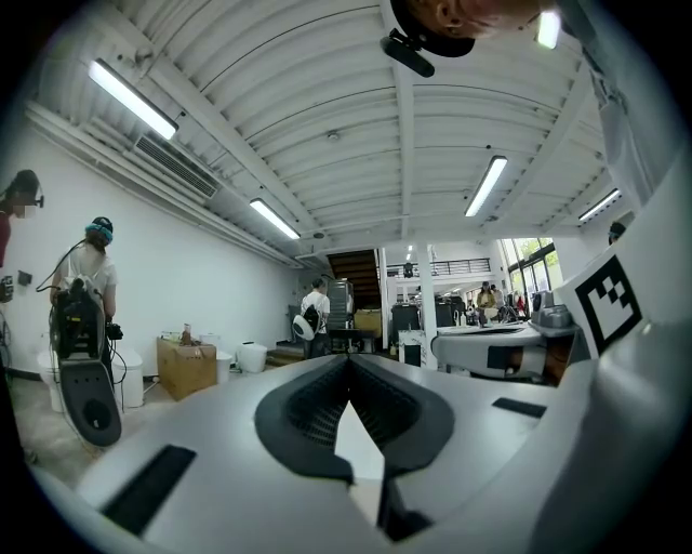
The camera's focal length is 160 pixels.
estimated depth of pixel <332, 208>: 2.68 m
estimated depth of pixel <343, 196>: 2.40 m
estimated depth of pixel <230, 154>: 1.43 m
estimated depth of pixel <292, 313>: 4.55 m
